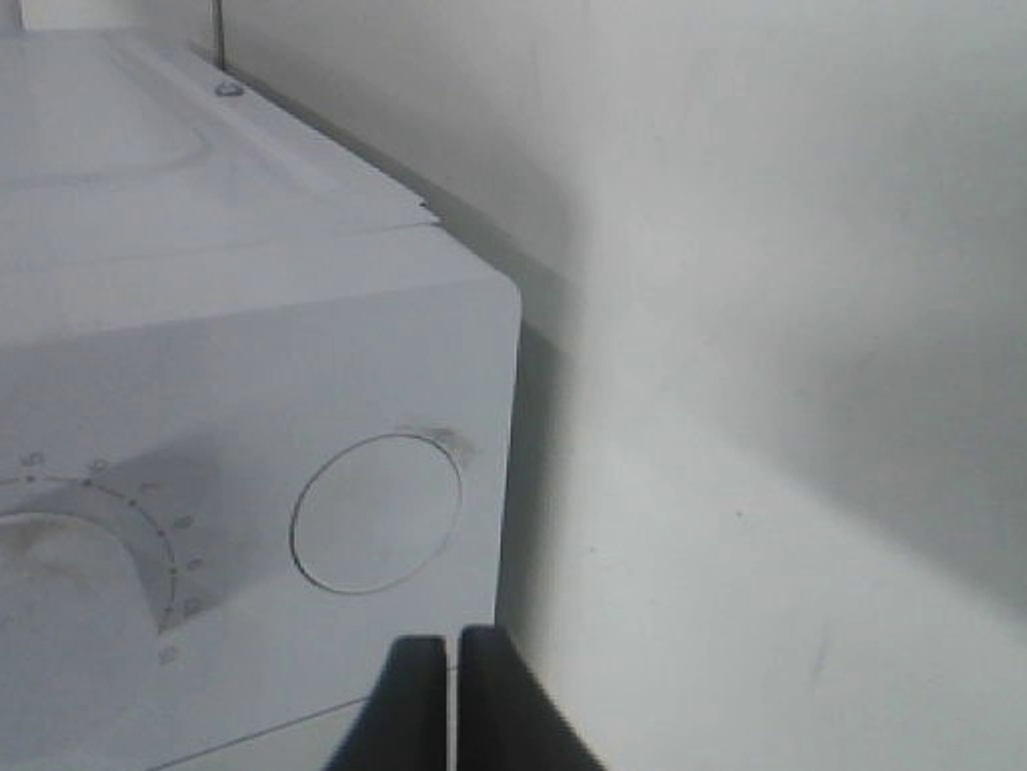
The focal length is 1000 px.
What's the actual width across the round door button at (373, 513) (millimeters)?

Maybe 36 mm.

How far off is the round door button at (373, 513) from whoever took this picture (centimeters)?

18.9 cm from the camera.

